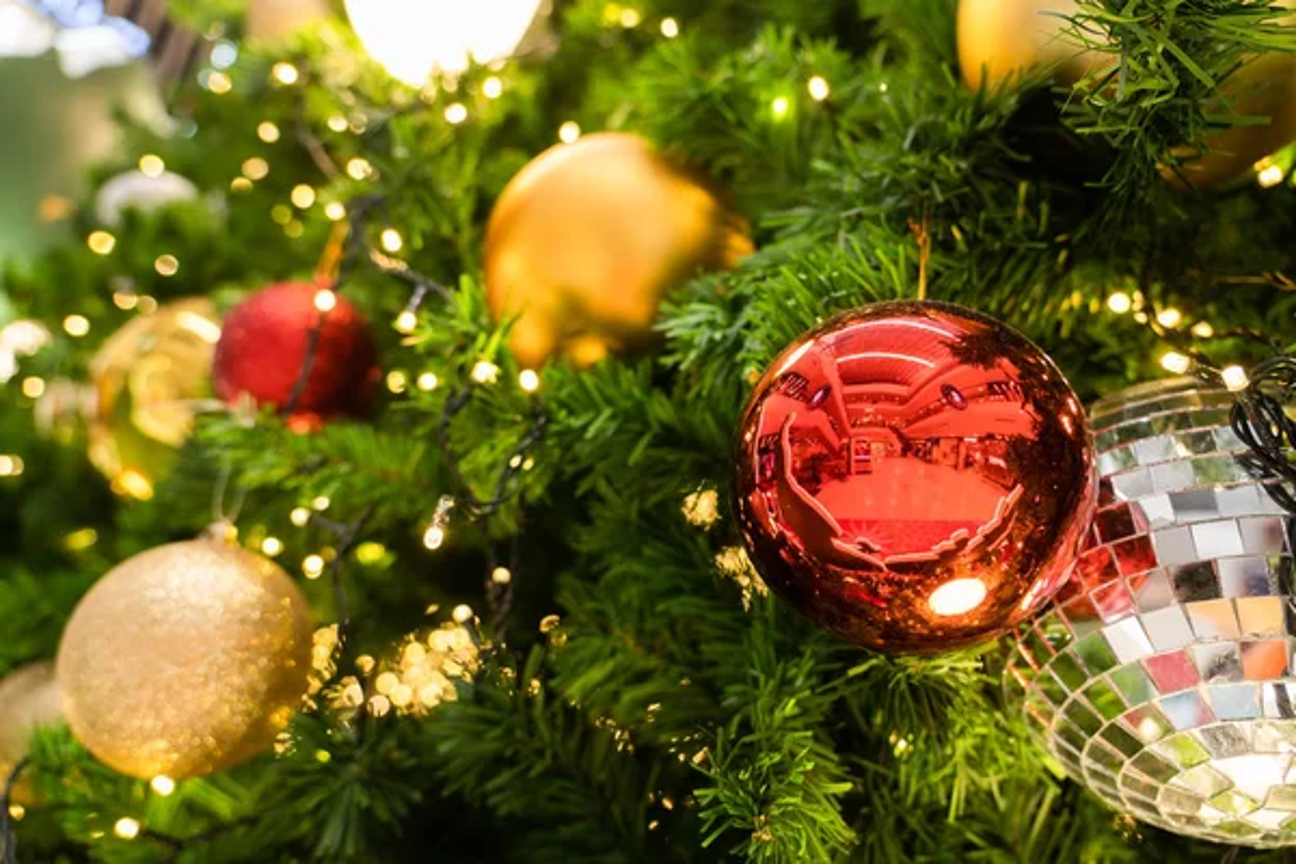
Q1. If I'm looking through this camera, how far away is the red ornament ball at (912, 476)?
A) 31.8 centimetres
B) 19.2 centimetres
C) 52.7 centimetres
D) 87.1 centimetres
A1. A

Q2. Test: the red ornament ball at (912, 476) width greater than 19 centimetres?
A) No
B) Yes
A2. A

